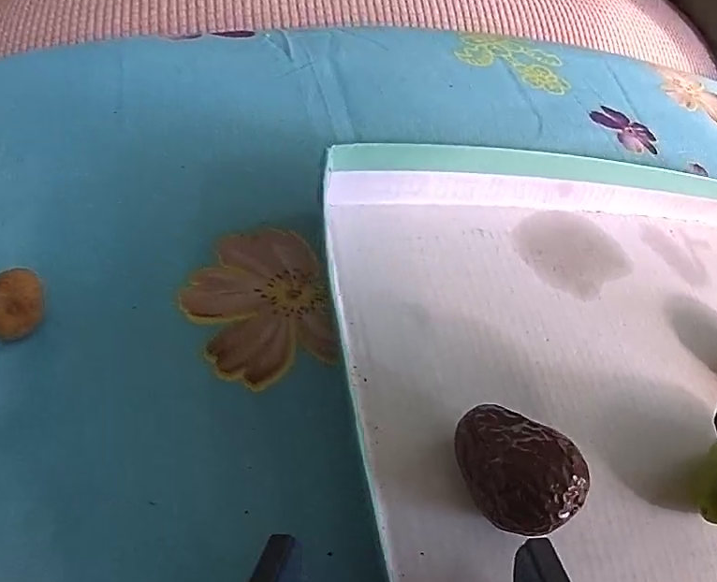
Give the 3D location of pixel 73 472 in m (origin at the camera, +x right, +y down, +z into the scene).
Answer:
(-0.094, 0.054, 0.163)

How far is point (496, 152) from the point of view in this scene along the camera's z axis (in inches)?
9.40

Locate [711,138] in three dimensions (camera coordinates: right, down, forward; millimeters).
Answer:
(256, -126, 361)

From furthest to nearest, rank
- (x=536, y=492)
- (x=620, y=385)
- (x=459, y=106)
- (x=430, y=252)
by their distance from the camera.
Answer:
(x=459, y=106)
(x=430, y=252)
(x=620, y=385)
(x=536, y=492)

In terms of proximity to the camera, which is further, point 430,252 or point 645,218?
point 645,218

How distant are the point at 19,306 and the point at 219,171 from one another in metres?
0.108

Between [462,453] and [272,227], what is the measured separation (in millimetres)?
123

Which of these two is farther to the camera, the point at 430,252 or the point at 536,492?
the point at 430,252

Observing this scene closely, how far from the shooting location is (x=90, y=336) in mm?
195

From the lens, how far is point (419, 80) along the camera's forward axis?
32.0 cm

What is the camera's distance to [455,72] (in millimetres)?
333

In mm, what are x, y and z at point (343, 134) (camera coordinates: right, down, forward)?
(-8, -78, 279)

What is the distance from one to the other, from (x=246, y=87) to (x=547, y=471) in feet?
0.798

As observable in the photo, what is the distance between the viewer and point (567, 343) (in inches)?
8.59

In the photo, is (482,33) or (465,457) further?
(482,33)

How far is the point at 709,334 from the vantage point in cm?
23.7

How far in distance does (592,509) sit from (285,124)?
0.726 feet

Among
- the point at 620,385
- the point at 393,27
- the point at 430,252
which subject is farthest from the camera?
the point at 393,27

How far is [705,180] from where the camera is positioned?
265 millimetres

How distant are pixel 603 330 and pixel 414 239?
0.088 metres

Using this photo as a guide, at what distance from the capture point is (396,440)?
183 mm

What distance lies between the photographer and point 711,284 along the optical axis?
0.258 m

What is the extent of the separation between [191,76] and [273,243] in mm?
132
